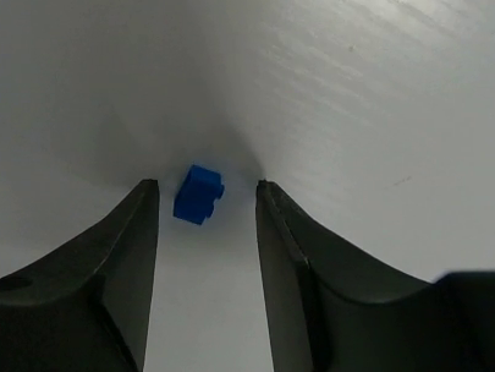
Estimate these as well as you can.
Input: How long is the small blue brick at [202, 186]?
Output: It's about 1.7 cm long.
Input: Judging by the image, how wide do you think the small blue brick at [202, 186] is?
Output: Something like 1.1 cm.
